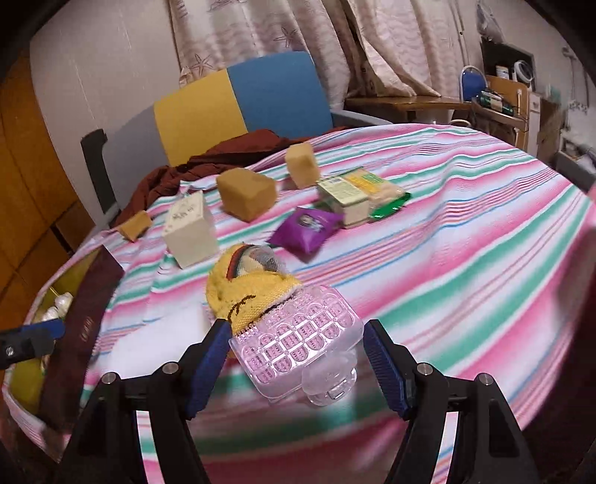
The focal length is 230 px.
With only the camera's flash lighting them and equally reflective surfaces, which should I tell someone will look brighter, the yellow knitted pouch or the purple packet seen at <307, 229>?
the yellow knitted pouch
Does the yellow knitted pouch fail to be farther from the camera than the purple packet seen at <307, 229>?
yes
